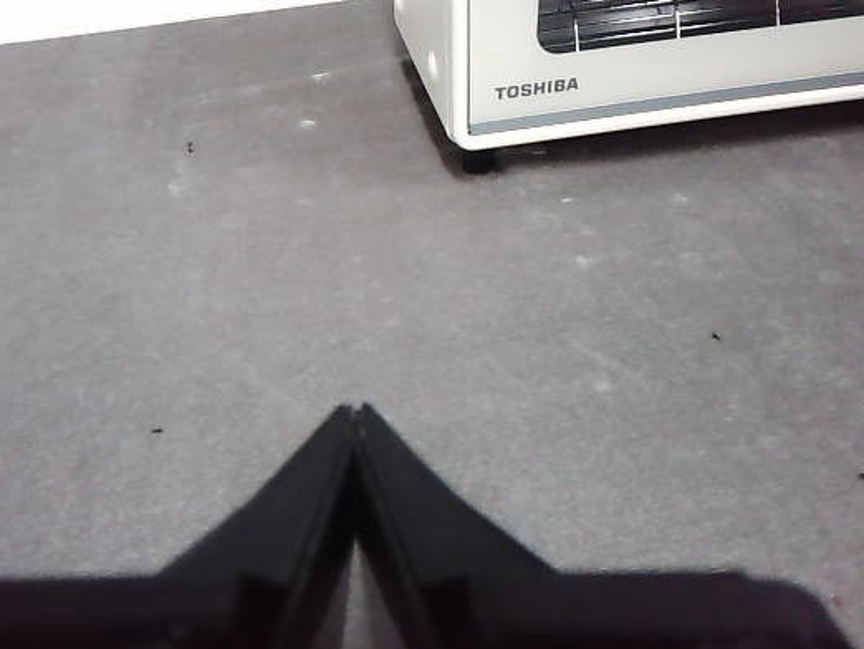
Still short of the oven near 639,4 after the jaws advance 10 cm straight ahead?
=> Yep
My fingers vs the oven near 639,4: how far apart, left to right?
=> Just about 5.2 in to the right.
